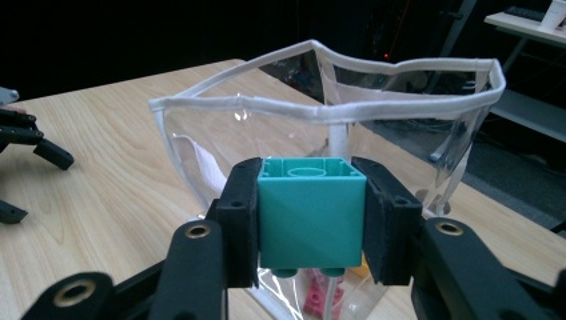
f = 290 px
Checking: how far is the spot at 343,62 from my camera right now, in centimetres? 27.5cm
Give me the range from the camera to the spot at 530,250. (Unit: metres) 0.362m
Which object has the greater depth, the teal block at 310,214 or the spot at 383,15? The spot at 383,15
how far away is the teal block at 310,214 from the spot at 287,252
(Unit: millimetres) 14mm
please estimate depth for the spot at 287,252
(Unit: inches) 3.4in
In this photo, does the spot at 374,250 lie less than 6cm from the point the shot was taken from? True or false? False
